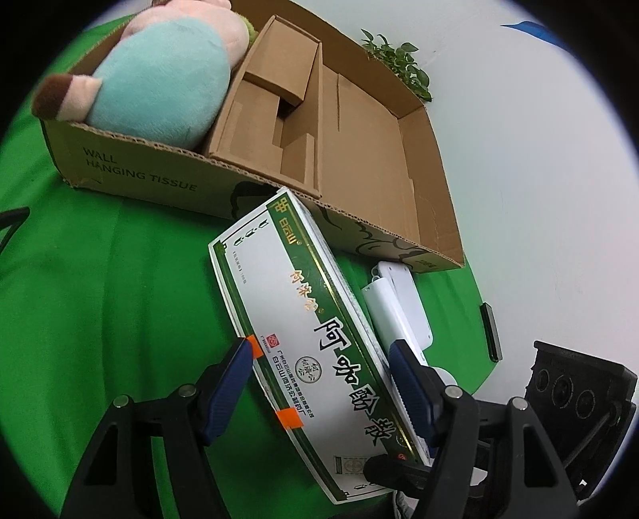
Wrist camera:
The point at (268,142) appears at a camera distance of 0.175 m.
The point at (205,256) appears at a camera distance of 0.155 m.
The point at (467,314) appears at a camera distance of 0.463 m.
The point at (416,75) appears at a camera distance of 0.787 m.
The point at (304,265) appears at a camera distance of 0.120 m.
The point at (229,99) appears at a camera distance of 0.121 m.
